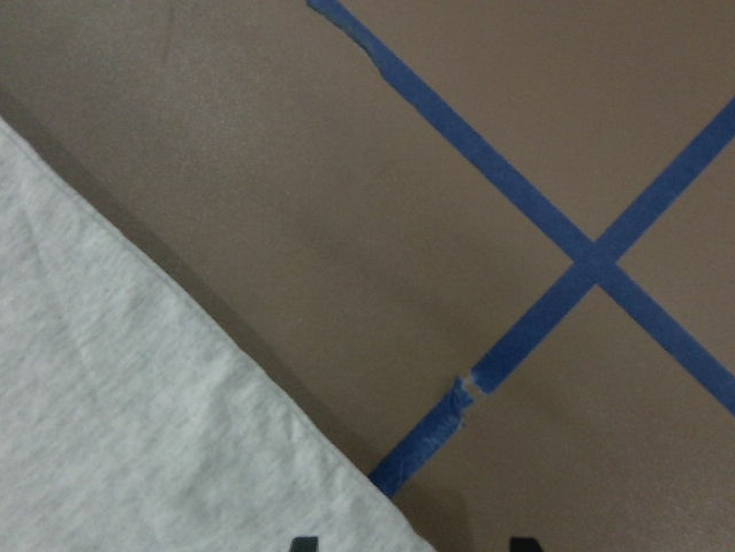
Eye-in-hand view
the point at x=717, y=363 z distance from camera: 17.8 centimetres
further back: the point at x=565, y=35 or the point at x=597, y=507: the point at x=565, y=35
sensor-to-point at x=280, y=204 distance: 18.6 centimetres
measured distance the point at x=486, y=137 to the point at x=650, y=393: 10.4 centimetres
